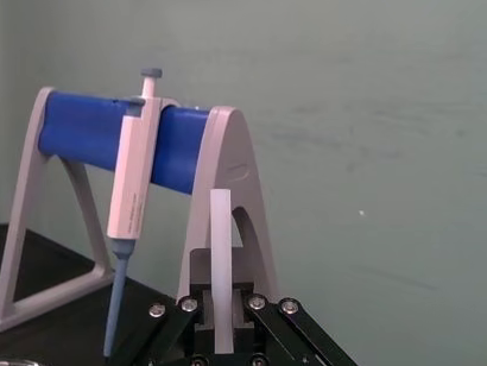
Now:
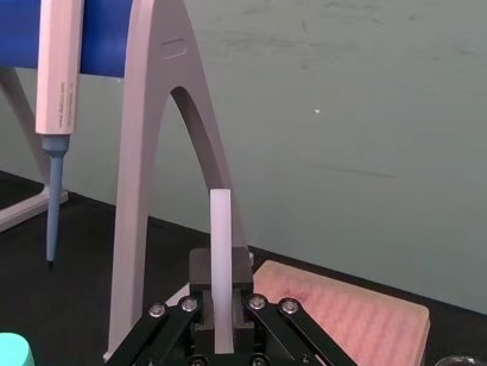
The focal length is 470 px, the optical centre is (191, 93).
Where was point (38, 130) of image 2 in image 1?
[109, 233]
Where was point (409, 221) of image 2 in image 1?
[454, 337]
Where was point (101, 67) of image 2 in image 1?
[170, 180]
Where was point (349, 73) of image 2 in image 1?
[395, 179]
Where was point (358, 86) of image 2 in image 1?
[403, 193]
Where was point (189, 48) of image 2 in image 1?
[250, 171]
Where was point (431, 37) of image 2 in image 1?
[479, 155]
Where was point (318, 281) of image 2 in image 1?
out of view
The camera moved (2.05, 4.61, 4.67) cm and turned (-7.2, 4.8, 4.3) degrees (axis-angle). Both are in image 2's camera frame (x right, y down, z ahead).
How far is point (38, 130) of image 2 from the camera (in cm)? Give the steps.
Match in image 1: (109, 233)
Lens distortion: small
With the camera's turn undone = (109, 233) rotated by (7.2, -4.8, -4.3) degrees = (79, 180)
Parallax in y = 180 − 130 = 50 px
Pixels from centre = 180 − 93 = 87 px
Depth = (focal length × move down − pixels from centre × move ahead) ÷ parallax = (470 × 4.61 − 87 × 4.67) ÷ 50 = (2166.7 − 406.29) ÷ 50 = 1760.41 ÷ 50 = 35.2 cm
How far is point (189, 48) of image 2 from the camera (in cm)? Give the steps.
Match in image 1: (250, 171)
Lens distortion: small
With the camera's turn undone = (250, 171) rotated by (7.2, -4.8, -4.3) degrees = (213, 108)
Parallax in y = 108 − 48 = 60 px
Pixels from centre = 108 − 93 = 15 px
Depth = (focal length × move down − pixels from centre × move ahead) ÷ parallax = (470 × 4.61 − 15 × 4.67) ÷ 60 = (2166.7 − 70.05) ÷ 60 = 2096.65 ÷ 60 = 34.9 cm
